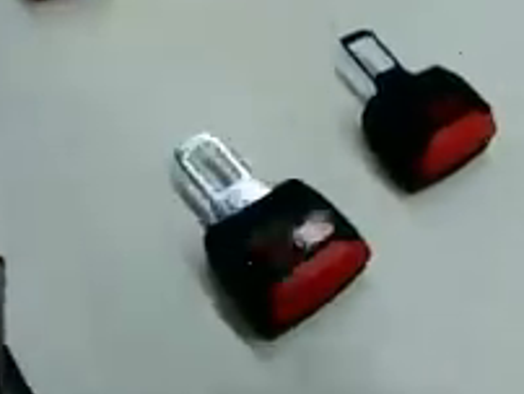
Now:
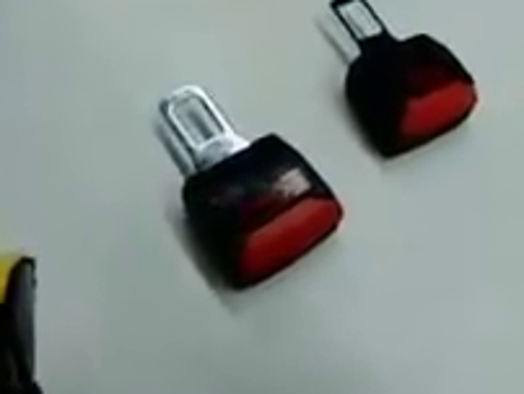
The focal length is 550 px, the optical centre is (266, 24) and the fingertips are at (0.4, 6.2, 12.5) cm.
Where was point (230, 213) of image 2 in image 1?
[256, 262]
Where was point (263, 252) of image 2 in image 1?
[292, 299]
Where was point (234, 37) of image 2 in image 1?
[245, 80]
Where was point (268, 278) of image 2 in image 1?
[298, 325]
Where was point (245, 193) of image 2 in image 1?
[269, 240]
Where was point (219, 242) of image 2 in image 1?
[246, 292]
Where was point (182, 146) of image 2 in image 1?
[201, 195]
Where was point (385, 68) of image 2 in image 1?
[401, 103]
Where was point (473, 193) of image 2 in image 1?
[496, 222]
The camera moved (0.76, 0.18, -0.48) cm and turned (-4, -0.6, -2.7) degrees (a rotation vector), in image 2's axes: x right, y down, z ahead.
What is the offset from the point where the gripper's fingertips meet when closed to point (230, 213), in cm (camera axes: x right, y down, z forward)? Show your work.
Same point in image 1: (256, 262)
Lens distortion: large, but it mostly cancels out here
Without the rotation = (256, 262) rotated by (4, 0.6, 2.7) degrees = (252, 217)
Parallax in x = 252 - 230 = 22 px
Pixels from centre = 252 - 266 = -14 px
Depth = (focal length * move right - pixels from centre * move ahead) / parallax = (550 * 0.76 - (-14) * (-0.48)) / 22 = (418 - 6.72) / 22 = 411.28 / 22 = 18.7 cm
Right of the camera ≈ -1.3 cm
Down from the camera ≈ 6.7 cm
Offset = (right, down, depth) - fingertips = (-1.3, 6.7, 18.7) - (0.4, 6.2, 12.5) = (-1.7, 0.5, 6.2) cm
If I closed now, would that point be between the fingertips? no
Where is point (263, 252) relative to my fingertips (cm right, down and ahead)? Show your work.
Same point in image 1: (292, 299)
Lens distortion: large, but it mostly cancels out here
Without the rotation = (292, 299) rotated by (4, 0.6, 2.7) degrees = (285, 254)
Parallax in x = 285 - 263 = 22 px
Pixels from centre = 285 - 266 = 19 px
Depth = (focal length * move right - pixels from centre * move ahead) / parallax = (550 * 0.76 - 19 * (-0.48)) / 22 = (418 - (-9.12)) / 22 = 427.12 / 22 = 19.4 cm
Right of the camera ≈ -0.1 cm
Down from the camera ≈ 8.6 cm
Offset = (right, down, depth) - fingertips = (-0.1, 8.6, 19.4) - (0.4, 6.2, 12.5) = (-0.5, 2.4, 6.9) cm
If I closed now, would that point be between the fingertips? no
